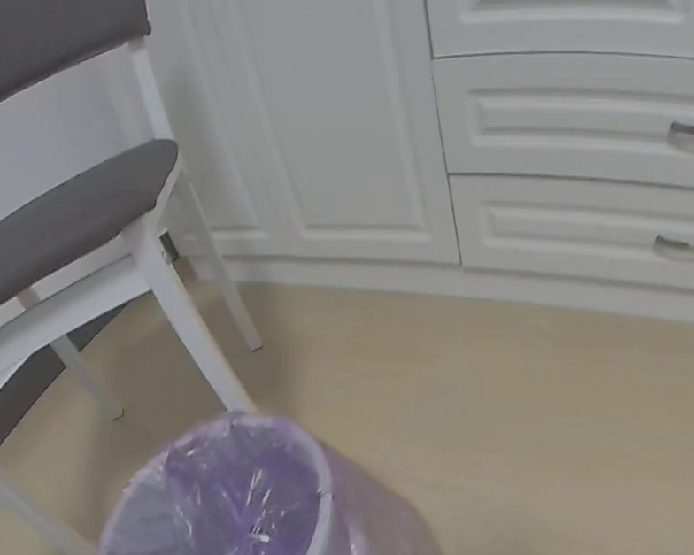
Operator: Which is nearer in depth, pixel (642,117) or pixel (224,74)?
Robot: Pixel (642,117).
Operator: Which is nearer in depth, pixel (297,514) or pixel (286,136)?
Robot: Pixel (297,514).
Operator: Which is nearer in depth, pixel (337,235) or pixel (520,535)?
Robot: Pixel (520,535).
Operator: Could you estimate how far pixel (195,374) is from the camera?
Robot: Approximately 97.9 cm.
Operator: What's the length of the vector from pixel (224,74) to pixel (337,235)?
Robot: Approximately 37.5 cm.
